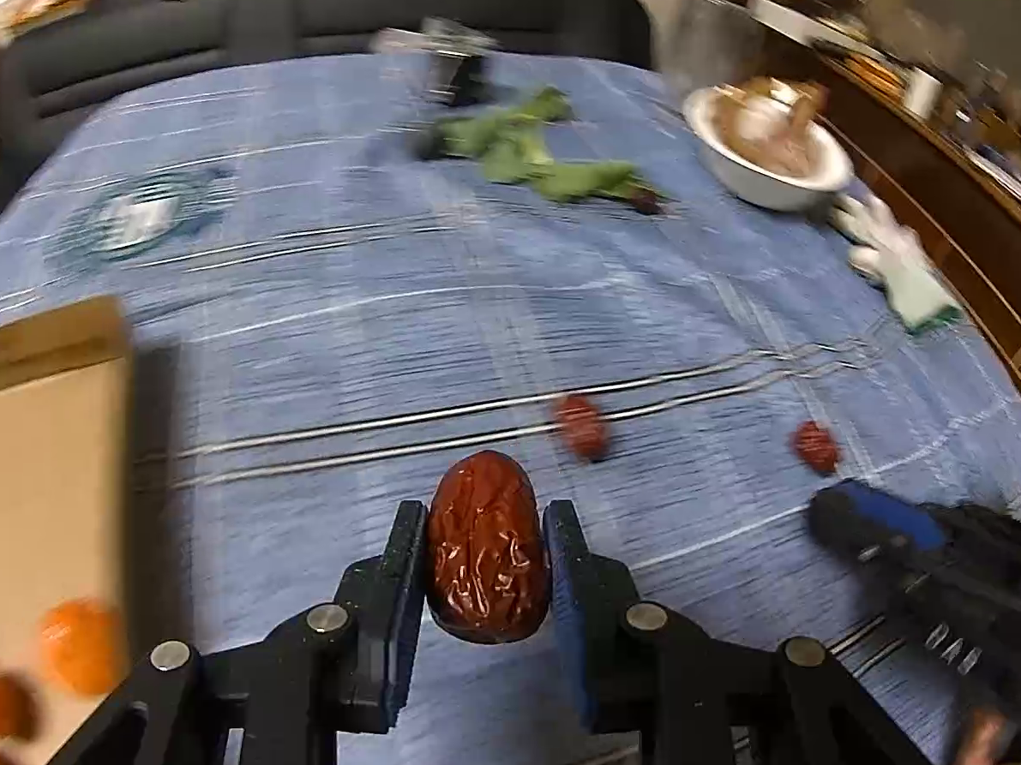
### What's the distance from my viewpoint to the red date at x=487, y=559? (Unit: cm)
Approximately 10.1 cm

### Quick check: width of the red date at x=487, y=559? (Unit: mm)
Approximately 25 mm

